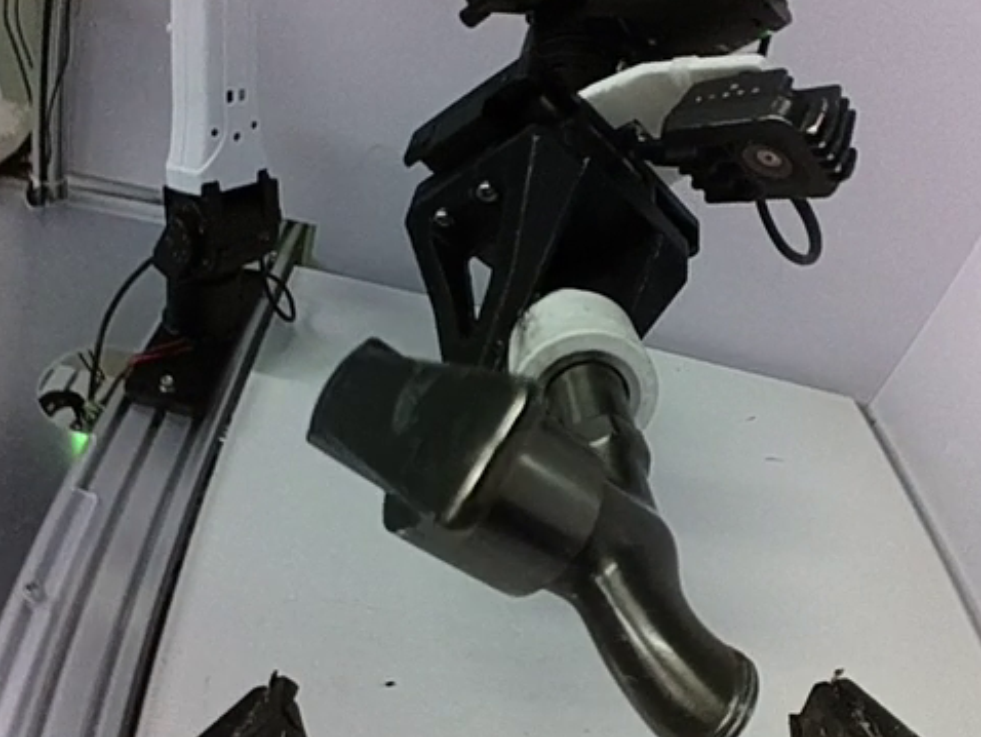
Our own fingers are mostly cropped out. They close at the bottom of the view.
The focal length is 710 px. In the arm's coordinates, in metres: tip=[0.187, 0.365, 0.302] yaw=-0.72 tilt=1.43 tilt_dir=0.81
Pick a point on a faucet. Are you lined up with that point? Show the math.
Faucet: at (524, 495)
Where the gripper would land if it went straight down: below the image
Error right in the image ≈ -0.013 m
Error up in the image ≈ 0.026 m
Image right, in the arm's axes = (cos(yaw), sin(yaw)) = (cos(-0.72), sin(-0.72)) = (0.752, -0.659)
Image up, in the arm's axes = (-sin(yaw), cos(yaw)) = (0.659, 0.752)
Move = error right × image right + error up × image up = -0.013 × (0.752, -0.659) + 0.026 × (0.659, 0.752) = (0.007, 0.028) m
New position = tip + move = (0.187, 0.365) + (0.007, 0.028) = (0.194, 0.393) m
Distance to move = √(0.007² + 0.028²) = 0.029 m
Lined up (within 0.02 m)? 0.029 ≥ 0.02, so no
